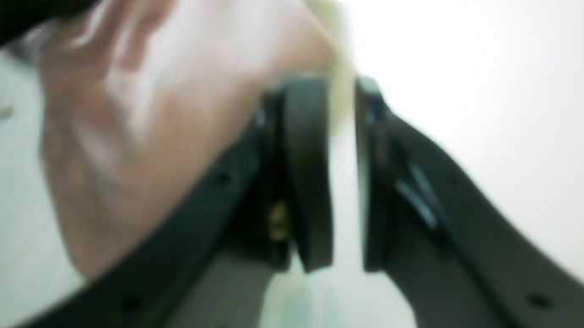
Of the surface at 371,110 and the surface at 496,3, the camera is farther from the surface at 496,3.
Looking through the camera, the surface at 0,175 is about 397 mm away.
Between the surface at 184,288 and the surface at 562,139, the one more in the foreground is the surface at 184,288.
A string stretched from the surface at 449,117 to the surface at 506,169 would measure 34 mm.
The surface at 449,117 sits 190 mm from the camera.
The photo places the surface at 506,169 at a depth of 168 mm.
